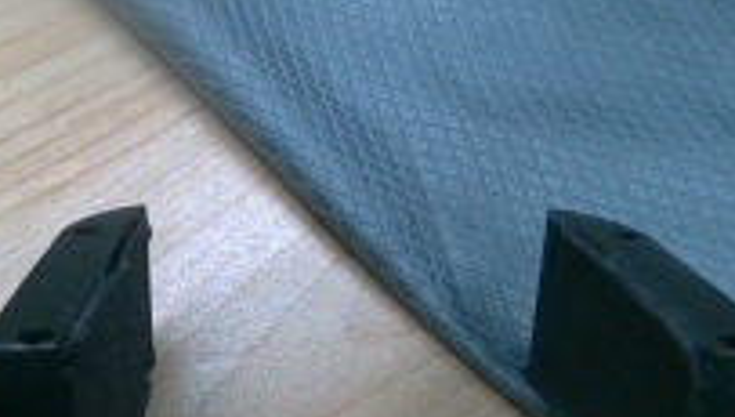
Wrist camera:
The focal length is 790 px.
Along the camera's viewing axis, point x=175, y=368 is 0.10 metres out.
Point x=443, y=45 lies at a distance from point x=591, y=364 of about 0.07 metres.
In this image, the depth of point x=443, y=45 is roughly 0.14 metres.
Looking at point x=591, y=364 and point x=135, y=88, the one further back is point x=135, y=88.
Point x=175, y=368 and point x=617, y=411 sit about 0.06 metres from each other.
The z-distance from the camera to point x=95, y=360 is 0.07 metres.
